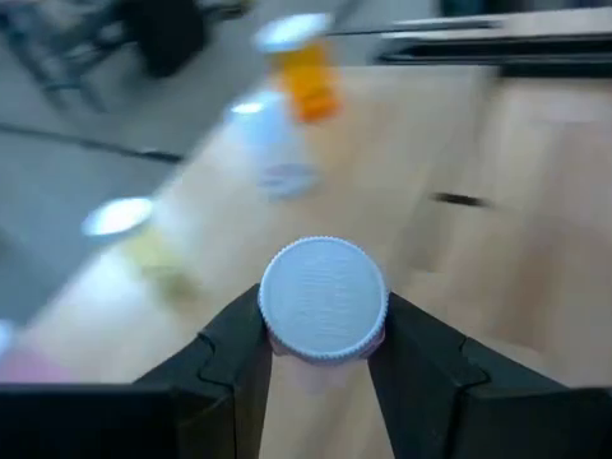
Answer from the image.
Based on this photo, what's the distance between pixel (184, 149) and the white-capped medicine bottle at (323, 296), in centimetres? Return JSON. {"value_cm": 240.9}
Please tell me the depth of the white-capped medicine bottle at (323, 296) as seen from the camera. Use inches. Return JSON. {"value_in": 3.3}
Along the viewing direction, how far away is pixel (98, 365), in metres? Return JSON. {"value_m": 0.211}
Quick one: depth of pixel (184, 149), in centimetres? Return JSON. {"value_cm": 234.0}
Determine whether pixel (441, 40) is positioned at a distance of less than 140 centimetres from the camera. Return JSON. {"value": true}
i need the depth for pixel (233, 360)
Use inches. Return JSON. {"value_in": 2.6}
